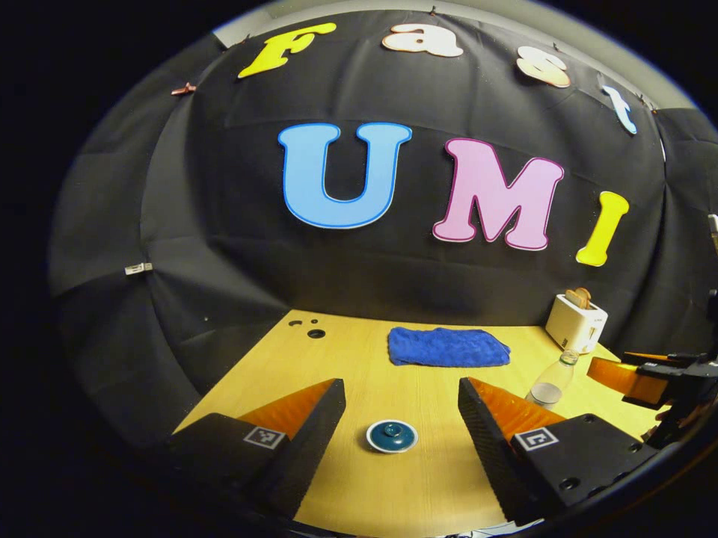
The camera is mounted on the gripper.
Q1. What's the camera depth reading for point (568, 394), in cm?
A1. It's 31.9 cm away.

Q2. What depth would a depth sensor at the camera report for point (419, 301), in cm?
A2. Roughly 69.0 cm from the viewpoint.

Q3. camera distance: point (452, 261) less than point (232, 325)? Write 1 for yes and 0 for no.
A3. 1

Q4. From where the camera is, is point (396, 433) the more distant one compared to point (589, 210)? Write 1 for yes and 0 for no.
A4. 0

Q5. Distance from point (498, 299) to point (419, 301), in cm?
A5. I get 25.3 cm.

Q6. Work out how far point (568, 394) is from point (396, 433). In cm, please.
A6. 44.7 cm

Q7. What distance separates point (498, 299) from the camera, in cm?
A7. Looks like 63.8 cm.

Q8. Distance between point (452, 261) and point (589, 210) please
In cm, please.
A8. Just about 50.8 cm.

